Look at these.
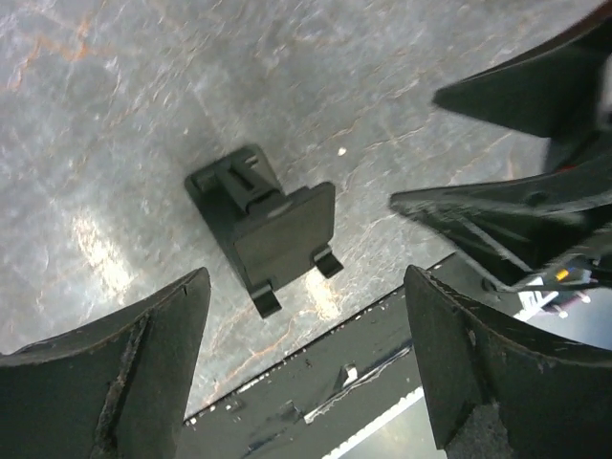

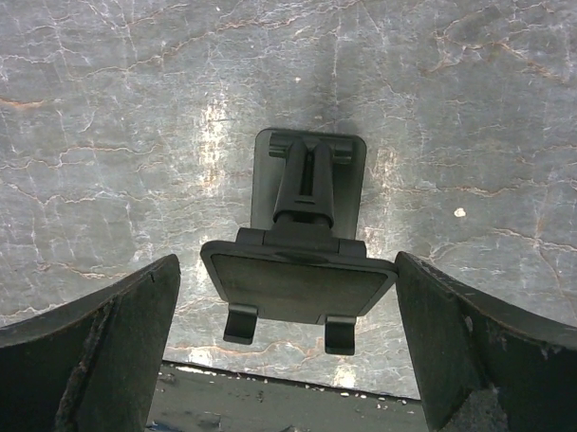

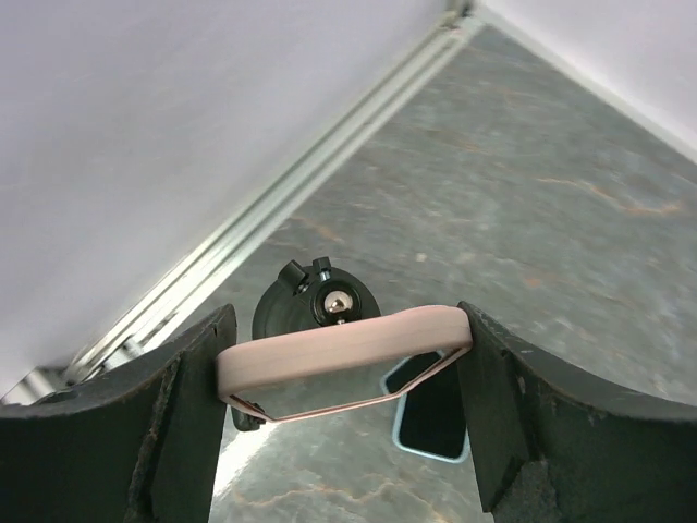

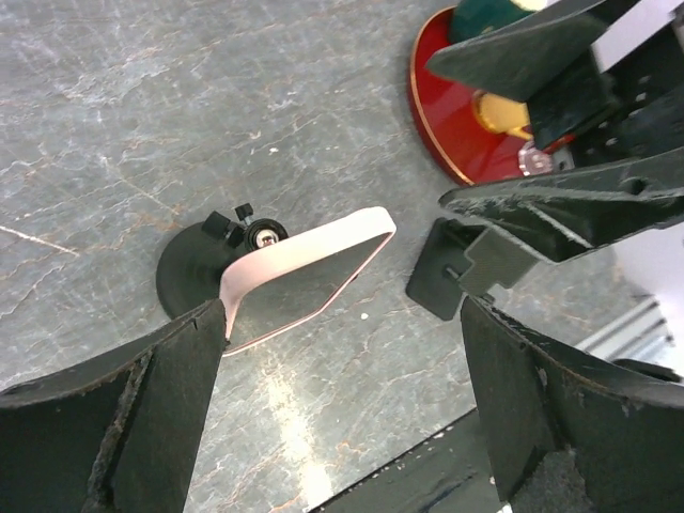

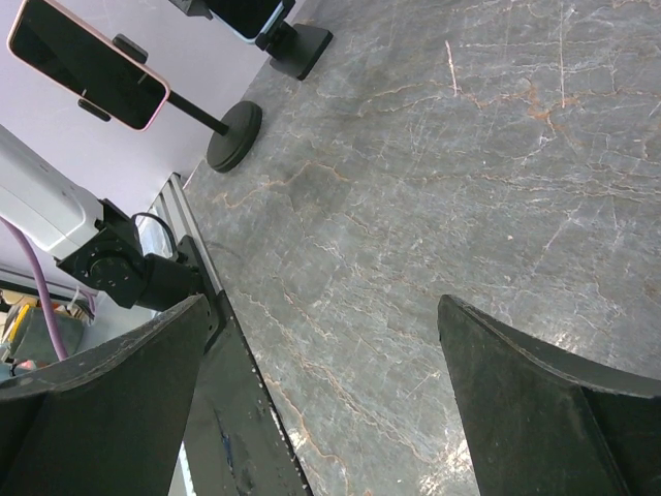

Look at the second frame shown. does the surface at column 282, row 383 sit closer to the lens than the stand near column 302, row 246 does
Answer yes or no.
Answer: No
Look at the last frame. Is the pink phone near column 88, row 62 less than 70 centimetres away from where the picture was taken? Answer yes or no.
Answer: Yes
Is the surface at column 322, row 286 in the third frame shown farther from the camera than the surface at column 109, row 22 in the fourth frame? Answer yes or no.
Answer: No
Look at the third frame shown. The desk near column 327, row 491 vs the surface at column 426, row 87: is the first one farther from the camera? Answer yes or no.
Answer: No
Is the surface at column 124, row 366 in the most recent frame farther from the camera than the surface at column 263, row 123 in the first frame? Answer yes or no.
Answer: No
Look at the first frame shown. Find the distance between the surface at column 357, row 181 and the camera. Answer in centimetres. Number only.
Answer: 35.4
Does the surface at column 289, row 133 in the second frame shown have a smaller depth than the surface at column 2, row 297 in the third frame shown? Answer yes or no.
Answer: Yes
